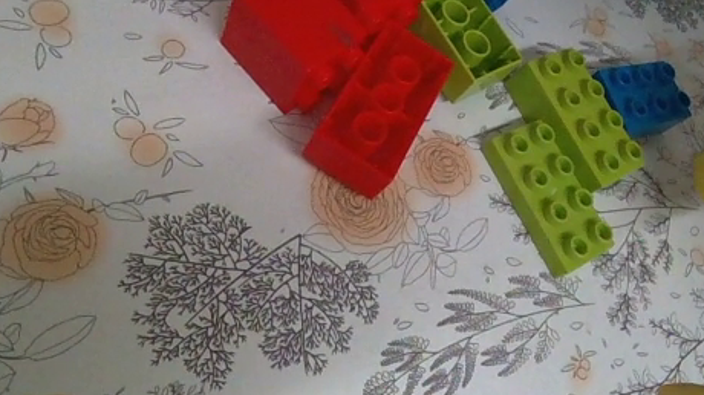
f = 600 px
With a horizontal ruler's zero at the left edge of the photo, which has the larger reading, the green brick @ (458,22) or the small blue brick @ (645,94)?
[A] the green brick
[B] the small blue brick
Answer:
[B] the small blue brick
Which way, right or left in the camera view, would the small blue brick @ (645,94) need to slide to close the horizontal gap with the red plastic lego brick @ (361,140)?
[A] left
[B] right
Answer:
[A] left
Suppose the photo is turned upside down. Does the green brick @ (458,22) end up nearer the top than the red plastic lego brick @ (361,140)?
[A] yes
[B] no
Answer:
[B] no
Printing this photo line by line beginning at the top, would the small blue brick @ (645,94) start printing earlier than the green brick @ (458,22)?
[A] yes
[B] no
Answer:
[B] no
